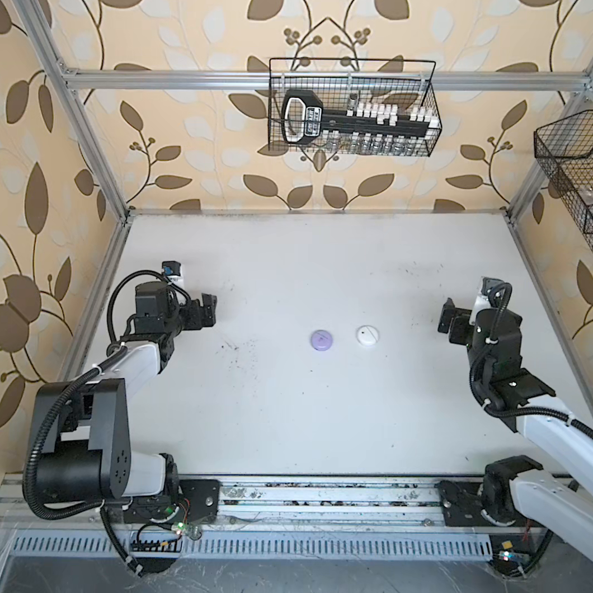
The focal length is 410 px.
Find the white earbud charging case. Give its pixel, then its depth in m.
(368, 335), 0.955 m
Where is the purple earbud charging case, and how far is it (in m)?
(321, 340), 0.943 m
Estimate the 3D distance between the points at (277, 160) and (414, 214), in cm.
43.9
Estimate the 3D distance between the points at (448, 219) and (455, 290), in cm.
26.1
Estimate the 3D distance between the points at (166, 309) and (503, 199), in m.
1.02
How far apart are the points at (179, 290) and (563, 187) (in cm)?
79.0
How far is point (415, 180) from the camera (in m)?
1.18
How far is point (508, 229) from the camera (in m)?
1.19
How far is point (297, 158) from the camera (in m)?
1.12
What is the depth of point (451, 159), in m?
1.12
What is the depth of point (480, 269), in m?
1.10
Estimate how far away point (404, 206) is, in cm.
124.8
